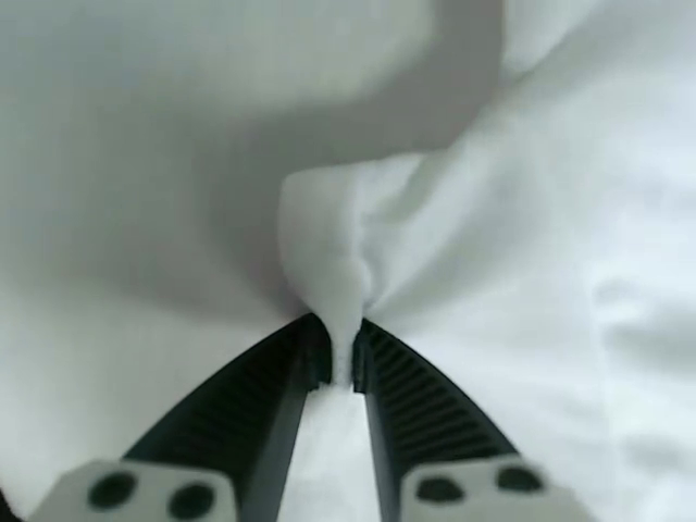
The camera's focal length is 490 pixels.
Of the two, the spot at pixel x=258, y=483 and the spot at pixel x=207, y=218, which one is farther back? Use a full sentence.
Depth comparison of the spot at pixel x=258, y=483 and the spot at pixel x=207, y=218: the farther is the spot at pixel x=207, y=218.
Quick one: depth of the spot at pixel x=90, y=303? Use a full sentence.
The spot at pixel x=90, y=303 sits 119 mm from the camera.
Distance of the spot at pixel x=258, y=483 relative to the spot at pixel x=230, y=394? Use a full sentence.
The spot at pixel x=258, y=483 lies at a distance from the spot at pixel x=230, y=394 of about 22 mm.
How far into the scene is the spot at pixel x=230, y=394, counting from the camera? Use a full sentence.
Relative to the camera, the spot at pixel x=230, y=394 sits at a depth of 100 mm.
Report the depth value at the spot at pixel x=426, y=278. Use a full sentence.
The spot at pixel x=426, y=278 has a depth from the camera of 126 mm.
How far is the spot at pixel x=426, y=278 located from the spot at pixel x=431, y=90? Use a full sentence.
In the real scene, the spot at pixel x=426, y=278 and the spot at pixel x=431, y=90 are separated by 48 mm, point to point.
